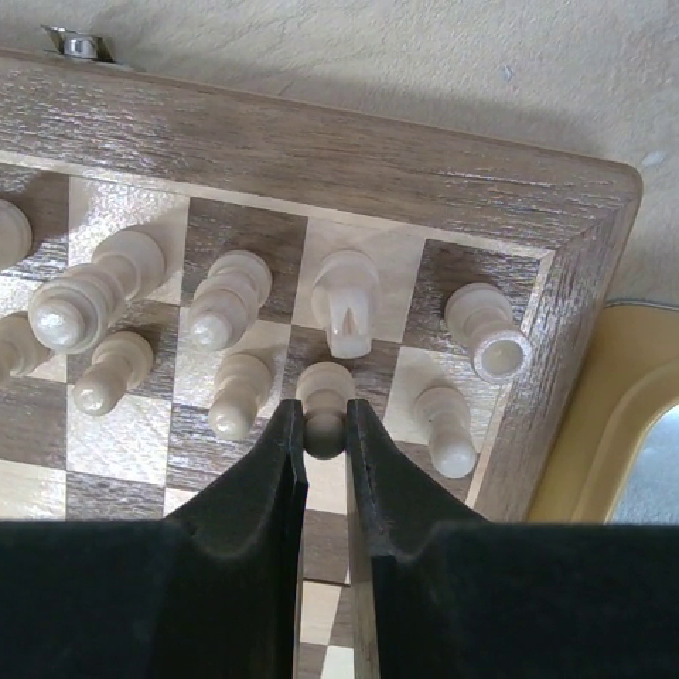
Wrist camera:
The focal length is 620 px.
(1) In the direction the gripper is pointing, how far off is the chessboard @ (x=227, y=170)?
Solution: 49 mm
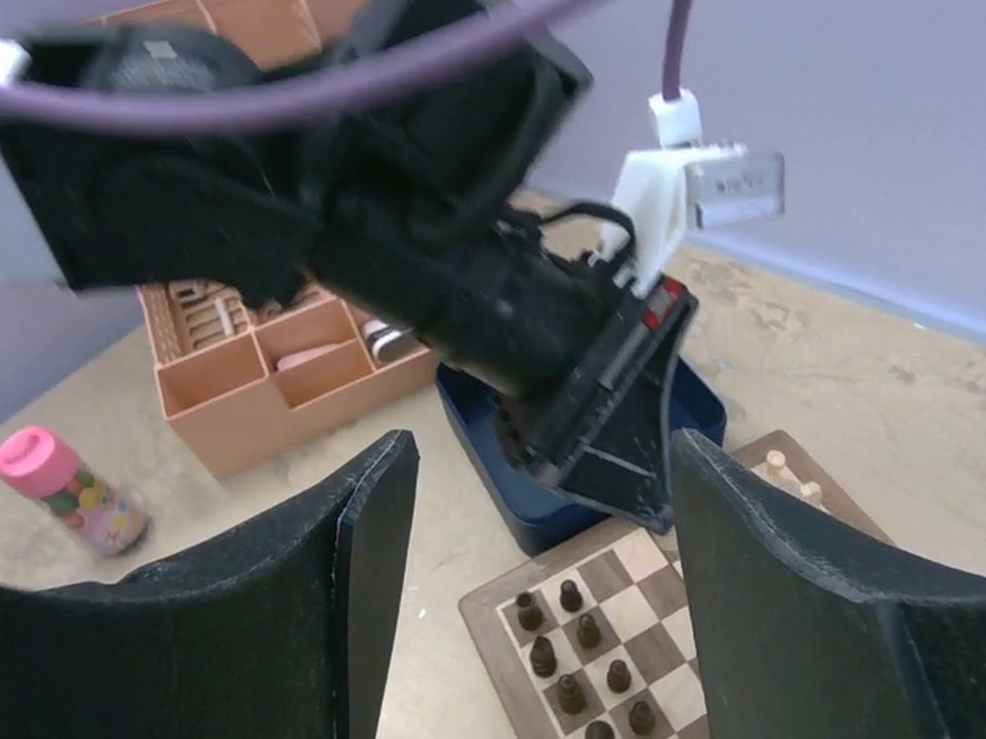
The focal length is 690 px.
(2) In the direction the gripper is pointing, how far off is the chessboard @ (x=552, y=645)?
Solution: 59 mm
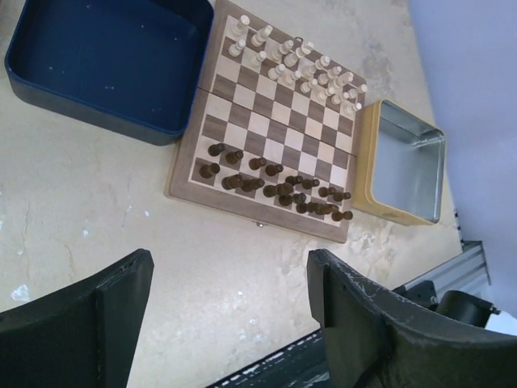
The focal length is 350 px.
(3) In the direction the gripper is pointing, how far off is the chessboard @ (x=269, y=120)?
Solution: 331 mm
